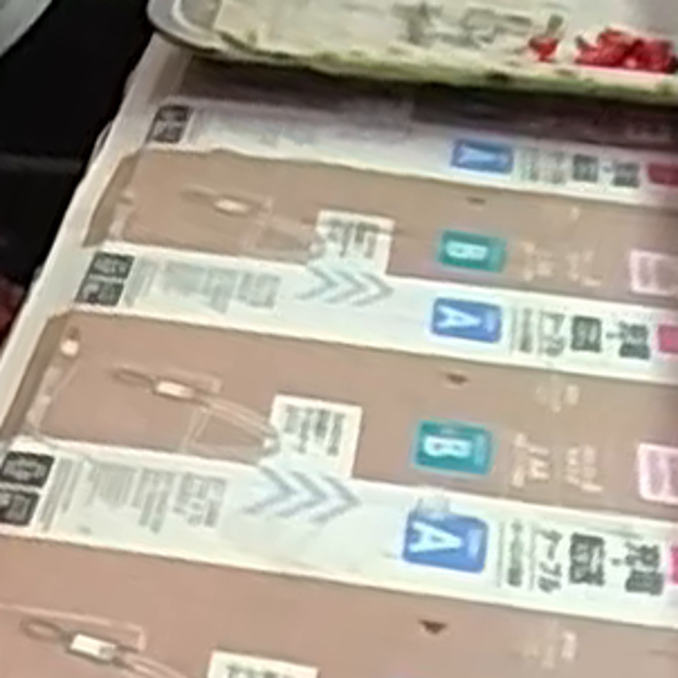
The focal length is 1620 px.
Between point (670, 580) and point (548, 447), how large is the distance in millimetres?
53

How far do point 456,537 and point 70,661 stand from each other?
0.10m

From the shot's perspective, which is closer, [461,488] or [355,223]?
[461,488]

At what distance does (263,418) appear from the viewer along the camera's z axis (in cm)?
42.6

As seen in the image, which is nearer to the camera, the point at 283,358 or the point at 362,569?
the point at 362,569

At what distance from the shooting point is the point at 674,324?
1.555 ft

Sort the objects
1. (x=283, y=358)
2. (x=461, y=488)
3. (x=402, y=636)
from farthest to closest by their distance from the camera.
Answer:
(x=283, y=358) > (x=461, y=488) > (x=402, y=636)

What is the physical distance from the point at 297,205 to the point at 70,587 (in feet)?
0.61

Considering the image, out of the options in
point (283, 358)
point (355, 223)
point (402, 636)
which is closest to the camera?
point (402, 636)

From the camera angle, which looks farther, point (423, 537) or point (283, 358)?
point (283, 358)

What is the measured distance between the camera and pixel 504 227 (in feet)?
1.68

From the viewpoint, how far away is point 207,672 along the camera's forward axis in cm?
35.2

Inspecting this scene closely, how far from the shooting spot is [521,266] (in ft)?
1.62

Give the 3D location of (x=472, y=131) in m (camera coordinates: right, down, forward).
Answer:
(0.045, -0.070, 0.558)

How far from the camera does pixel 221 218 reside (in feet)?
1.67

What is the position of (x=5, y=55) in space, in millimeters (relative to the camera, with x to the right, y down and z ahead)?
(-220, -187, 1073)

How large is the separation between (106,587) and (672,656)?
0.428 feet

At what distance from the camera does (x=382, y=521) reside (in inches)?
15.54

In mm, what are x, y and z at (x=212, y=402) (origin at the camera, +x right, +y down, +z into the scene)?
(-34, 17, 431)

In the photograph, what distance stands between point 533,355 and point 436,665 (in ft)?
0.42

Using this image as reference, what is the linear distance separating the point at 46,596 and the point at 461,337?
0.502 ft

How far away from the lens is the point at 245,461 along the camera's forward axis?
1.348 ft

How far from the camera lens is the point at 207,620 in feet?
1.19
